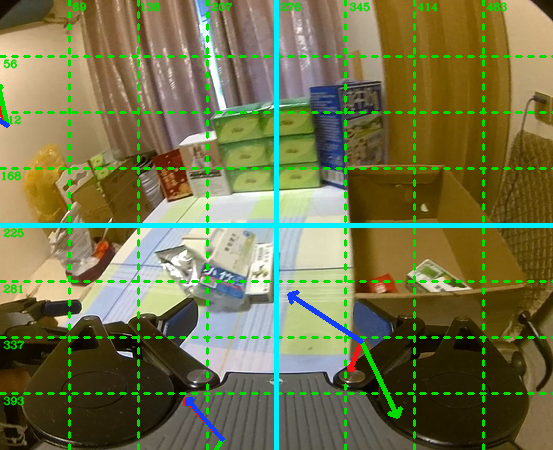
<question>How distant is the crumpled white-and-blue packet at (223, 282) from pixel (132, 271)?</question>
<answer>296 millimeters</answer>
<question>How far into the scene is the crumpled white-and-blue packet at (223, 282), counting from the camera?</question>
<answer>402 millimeters</answer>
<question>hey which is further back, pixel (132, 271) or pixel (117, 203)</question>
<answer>pixel (117, 203)</answer>
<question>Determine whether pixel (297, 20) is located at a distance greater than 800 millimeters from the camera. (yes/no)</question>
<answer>yes</answer>
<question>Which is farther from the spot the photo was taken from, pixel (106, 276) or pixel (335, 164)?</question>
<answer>pixel (335, 164)</answer>
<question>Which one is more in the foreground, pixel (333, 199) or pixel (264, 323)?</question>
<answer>pixel (264, 323)</answer>
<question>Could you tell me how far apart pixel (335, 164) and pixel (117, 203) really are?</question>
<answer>1149 millimeters</answer>
